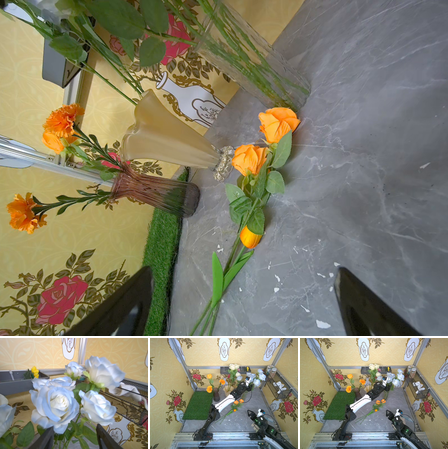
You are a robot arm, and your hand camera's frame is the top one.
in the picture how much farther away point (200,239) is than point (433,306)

33.3 centimeters

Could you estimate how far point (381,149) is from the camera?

20.3 centimeters

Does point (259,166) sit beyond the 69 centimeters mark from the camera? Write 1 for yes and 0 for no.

0

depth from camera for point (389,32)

24.3 centimeters

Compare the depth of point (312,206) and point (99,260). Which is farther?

point (99,260)

